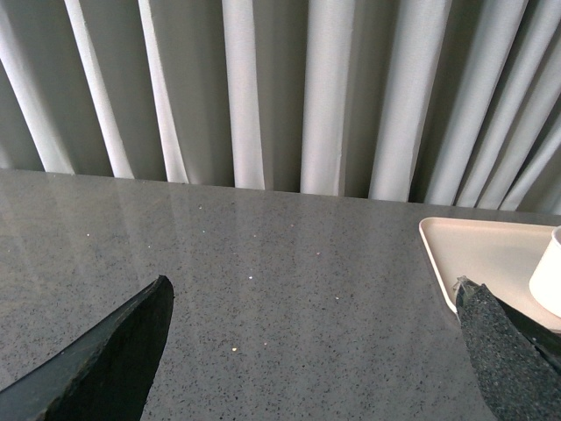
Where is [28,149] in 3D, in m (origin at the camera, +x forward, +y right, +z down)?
(0.729, -0.529, -0.139)

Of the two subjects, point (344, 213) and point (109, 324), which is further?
point (344, 213)

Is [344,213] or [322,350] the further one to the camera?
[344,213]

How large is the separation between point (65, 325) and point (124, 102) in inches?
15.91

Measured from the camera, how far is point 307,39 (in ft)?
1.731

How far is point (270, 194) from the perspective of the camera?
2.204 feet

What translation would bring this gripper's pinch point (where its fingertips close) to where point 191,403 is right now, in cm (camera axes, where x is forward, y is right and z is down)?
(21.8, -9.0, 15.1)

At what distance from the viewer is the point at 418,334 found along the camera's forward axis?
0.390 metres

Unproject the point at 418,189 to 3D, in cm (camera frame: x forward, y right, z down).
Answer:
(67.4, 26.8, -5.2)

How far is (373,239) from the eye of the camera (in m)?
0.548

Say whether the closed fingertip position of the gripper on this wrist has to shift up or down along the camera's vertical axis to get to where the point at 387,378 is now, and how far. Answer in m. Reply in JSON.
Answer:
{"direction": "down", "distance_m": 0.140}

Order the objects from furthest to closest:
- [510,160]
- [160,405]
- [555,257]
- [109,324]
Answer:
[510,160] > [555,257] > [160,405] > [109,324]

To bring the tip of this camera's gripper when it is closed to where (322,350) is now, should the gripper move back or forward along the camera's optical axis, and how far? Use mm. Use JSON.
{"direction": "forward", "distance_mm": 268}

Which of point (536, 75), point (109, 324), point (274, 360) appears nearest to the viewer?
point (109, 324)

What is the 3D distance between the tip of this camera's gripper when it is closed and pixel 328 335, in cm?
30.9

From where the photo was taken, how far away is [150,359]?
87 mm

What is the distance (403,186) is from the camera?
0.641 meters

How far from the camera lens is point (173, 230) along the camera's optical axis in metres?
0.557

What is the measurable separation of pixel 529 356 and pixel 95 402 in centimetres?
8.8

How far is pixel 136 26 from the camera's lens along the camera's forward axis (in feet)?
1.848

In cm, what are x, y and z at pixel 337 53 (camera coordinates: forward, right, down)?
(50.7, 8.5, -23.7)

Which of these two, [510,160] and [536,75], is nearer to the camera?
[536,75]

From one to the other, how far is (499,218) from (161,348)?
670mm

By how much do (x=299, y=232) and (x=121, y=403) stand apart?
49.0 centimetres

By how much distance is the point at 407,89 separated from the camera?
528mm

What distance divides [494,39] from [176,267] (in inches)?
21.15

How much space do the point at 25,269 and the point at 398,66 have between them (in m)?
0.604
